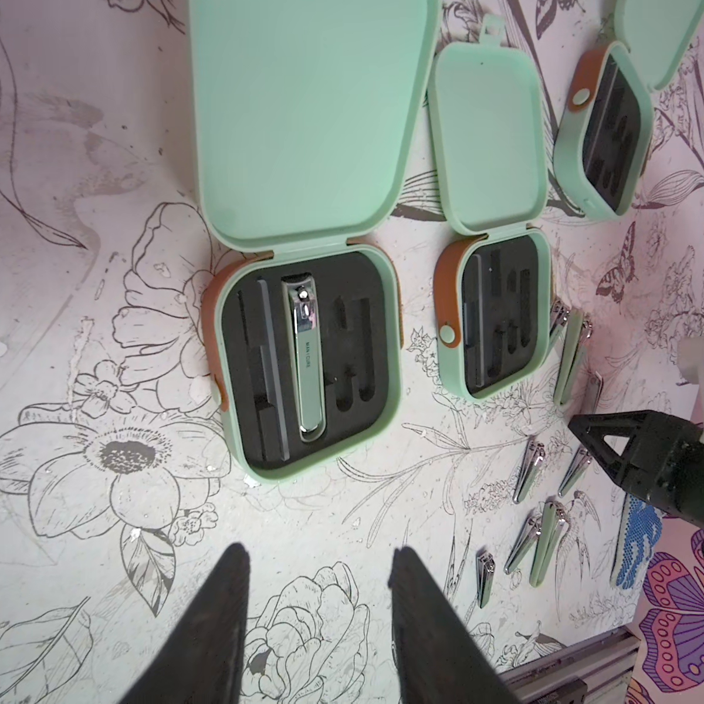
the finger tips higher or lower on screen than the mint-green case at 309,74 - lower
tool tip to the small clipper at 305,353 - 12.0 centimeters
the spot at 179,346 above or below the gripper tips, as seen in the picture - above
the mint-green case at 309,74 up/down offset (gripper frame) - up 10.7 centimeters
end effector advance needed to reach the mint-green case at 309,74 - 11.9 centimeters
